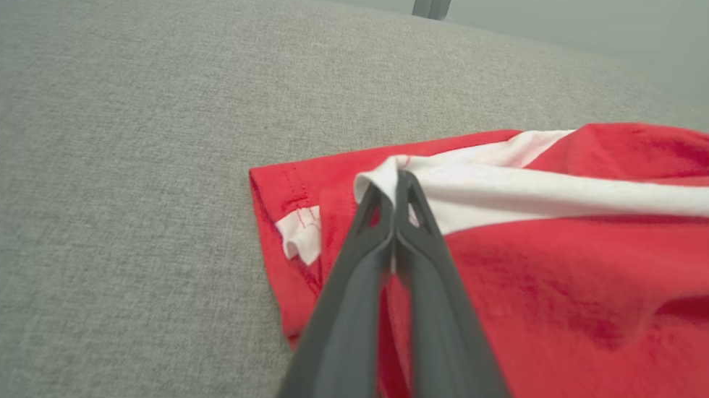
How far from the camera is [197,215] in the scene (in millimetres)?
157

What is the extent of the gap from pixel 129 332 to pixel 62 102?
0.438 ft

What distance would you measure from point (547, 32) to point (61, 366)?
822 mm

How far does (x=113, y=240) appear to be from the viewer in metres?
0.146

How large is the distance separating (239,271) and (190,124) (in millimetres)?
88

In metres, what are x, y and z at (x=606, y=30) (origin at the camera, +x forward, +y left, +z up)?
(0.642, -0.518, 0.344)

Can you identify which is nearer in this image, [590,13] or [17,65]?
[17,65]

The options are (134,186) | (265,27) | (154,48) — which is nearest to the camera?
(134,186)

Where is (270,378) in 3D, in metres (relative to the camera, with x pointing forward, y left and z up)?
(0.127, 0.027, -0.060)

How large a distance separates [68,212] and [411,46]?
247 mm

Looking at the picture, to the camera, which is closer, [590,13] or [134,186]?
[134,186]

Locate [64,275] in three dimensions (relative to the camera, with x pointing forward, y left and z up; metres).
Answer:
(0.137, 0.105, -0.028)

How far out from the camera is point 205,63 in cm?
22.2

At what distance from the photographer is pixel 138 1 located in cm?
26.5

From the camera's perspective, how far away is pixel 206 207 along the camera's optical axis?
159 millimetres

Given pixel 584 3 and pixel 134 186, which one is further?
pixel 584 3

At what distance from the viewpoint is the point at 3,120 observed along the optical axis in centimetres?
17.5

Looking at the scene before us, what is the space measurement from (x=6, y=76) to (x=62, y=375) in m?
0.173

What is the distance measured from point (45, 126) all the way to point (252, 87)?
0.101 metres

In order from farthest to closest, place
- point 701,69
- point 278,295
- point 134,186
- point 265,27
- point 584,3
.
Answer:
point 701,69
point 584,3
point 265,27
point 134,186
point 278,295

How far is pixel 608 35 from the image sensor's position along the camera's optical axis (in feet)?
2.137

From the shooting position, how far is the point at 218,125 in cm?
19.0

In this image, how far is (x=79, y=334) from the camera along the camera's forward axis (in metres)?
0.127
